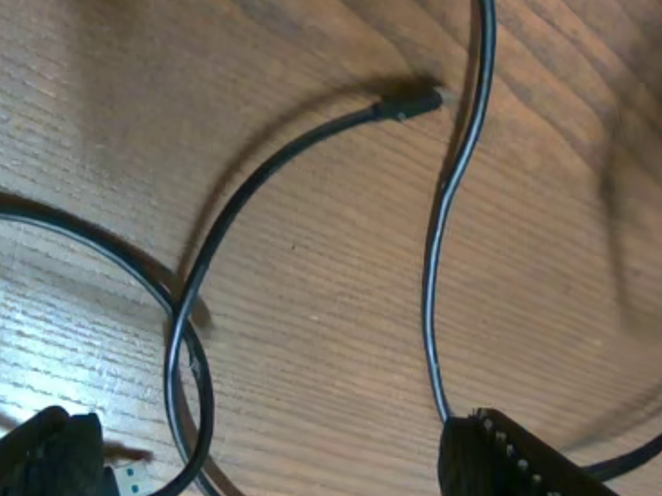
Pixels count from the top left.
Estimate the camera's range to the point at (83, 193). Use millimeters.
~169 millimeters
If I'm looking through this camera, how far away is the point at (287, 469)? Use millimeters.
~238 millimeters
Estimate how far from the lens the point at (233, 157) is. Use millimeters.
~184 millimeters
What margin of depth does the point at (534, 374) have over the point at (219, 480)? Use millimeters.
~49 millimeters
From the camera's point of view, is the point at (309, 341) or the point at (96, 96) farther away?
The point at (309, 341)
Taking depth into account, what's the distance between the point at (534, 374) and the point at (287, 469)? Use millimeters.
~120 millimeters
What's the straight distance from the point at (233, 157) over to the point at (83, 193)? Use millimeters.
~47 millimeters
